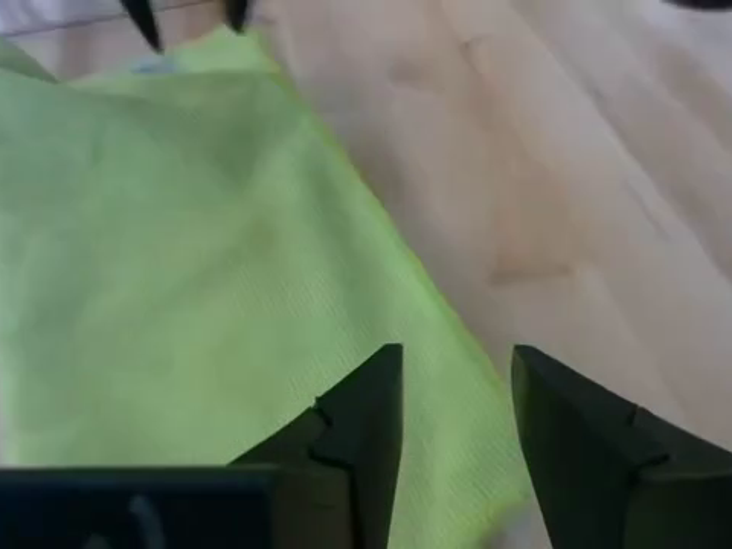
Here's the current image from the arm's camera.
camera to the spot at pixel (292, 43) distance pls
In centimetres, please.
28.8 cm or so.
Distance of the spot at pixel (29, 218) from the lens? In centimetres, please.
Around 23.1 cm.
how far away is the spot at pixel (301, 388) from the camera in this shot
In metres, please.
The spot at pixel (301, 388) sits about 0.176 m away.
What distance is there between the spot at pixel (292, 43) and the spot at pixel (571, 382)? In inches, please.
That's roughly 10.5 in.
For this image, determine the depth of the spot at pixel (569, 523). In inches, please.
About 2.9 in from the camera.
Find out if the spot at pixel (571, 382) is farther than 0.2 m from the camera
No
